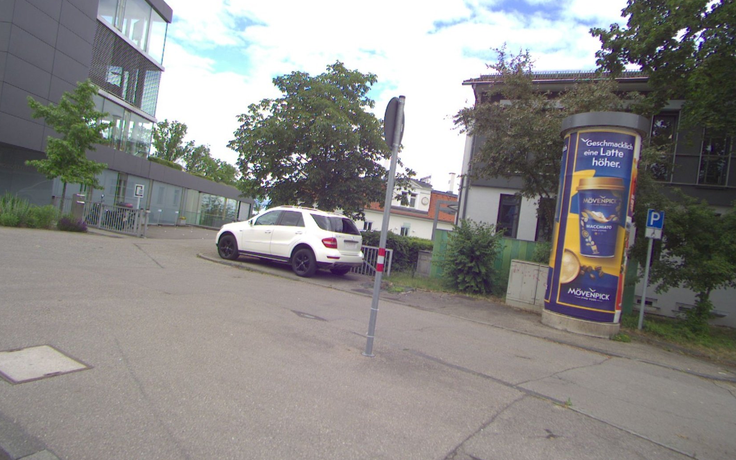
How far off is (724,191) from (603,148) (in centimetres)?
892

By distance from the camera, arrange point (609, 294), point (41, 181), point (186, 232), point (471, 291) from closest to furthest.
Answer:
1. point (609, 294)
2. point (471, 291)
3. point (41, 181)
4. point (186, 232)

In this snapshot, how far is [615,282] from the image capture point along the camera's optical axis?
825 centimetres

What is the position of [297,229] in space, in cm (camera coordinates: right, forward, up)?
(-193, 1191, 3)

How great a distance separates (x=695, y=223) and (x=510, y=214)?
36.9 ft

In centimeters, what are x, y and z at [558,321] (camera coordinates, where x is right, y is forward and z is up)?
(376, 856, -174)

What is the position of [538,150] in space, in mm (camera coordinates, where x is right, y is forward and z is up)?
(4277, 10919, 1931)

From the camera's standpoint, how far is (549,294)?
894 cm

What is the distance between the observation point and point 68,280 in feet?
23.5

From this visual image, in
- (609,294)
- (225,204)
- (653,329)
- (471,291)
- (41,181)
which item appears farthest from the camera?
(225,204)

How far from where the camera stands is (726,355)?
935 cm

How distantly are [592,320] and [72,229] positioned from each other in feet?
55.4

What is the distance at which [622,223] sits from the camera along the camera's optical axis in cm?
828

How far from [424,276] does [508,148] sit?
5844 mm

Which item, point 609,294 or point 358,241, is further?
point 358,241

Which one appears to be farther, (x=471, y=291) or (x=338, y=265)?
(x=471, y=291)

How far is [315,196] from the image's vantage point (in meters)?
18.1

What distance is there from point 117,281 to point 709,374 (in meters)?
9.52

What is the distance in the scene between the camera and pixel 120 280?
25.4ft

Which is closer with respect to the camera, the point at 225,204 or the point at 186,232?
the point at 186,232

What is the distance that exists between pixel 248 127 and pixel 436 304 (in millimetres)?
9580

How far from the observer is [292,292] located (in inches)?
359

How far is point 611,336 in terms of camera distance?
27.0 ft
